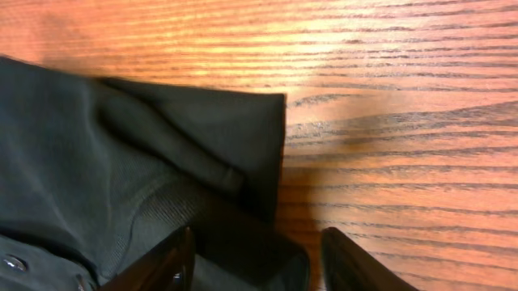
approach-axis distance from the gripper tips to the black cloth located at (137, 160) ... 5.0 cm.
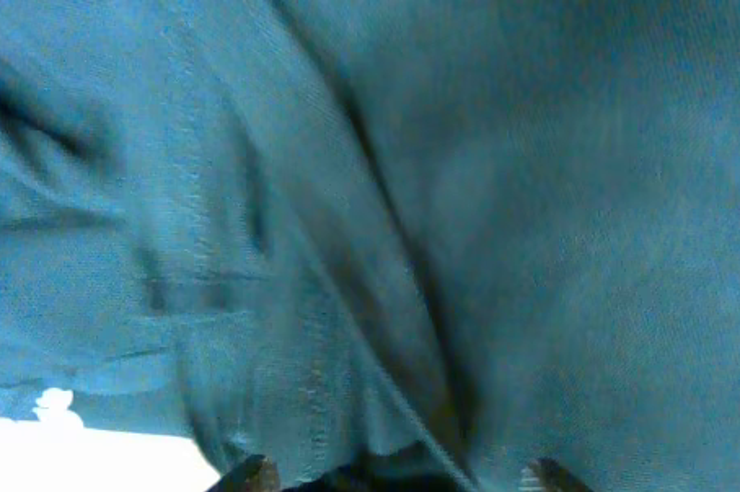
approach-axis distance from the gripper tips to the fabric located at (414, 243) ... 6.2 cm.
